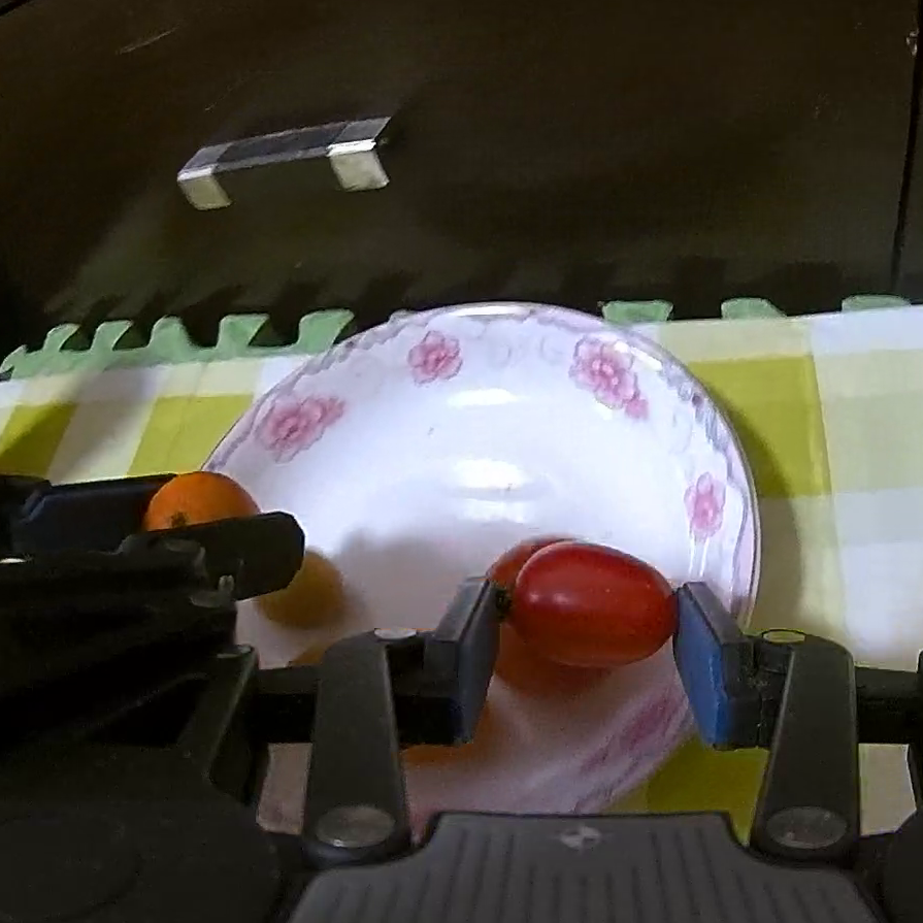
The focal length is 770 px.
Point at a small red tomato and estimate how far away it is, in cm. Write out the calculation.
Pixel: (586, 604)
Opposite edges: (585, 667), (603, 546)
Span in the image = √((603 − 585)² + (667 − 546)²) = 122 px
True span ≈ 2.3 cm
Distance from the camera = focal length × true span ÷ span in the image = 770 × 2.3 ÷ 122 = 14.5 cm
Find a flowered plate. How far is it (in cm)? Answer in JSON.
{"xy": [443, 436], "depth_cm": 26.4}
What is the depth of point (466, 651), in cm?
10.8
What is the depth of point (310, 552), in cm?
22.2
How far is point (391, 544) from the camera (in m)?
0.242
